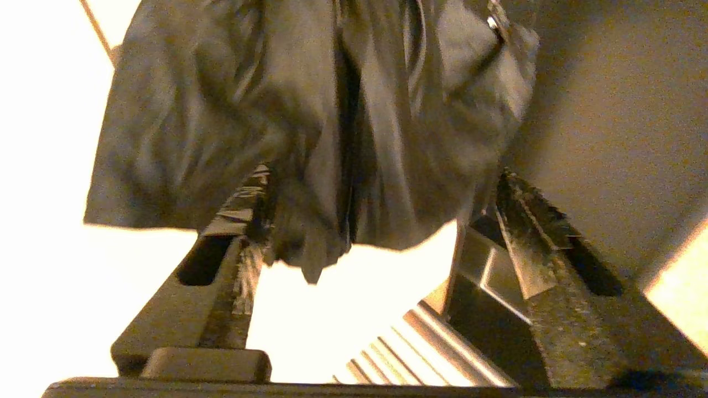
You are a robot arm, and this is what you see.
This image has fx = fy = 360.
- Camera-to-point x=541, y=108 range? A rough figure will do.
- 414 mm.
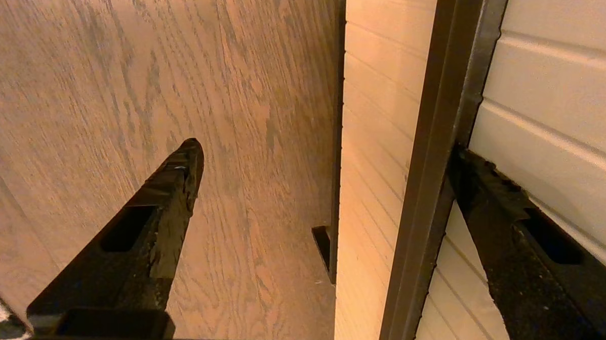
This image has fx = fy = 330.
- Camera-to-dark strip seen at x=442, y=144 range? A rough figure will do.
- 131 mm.
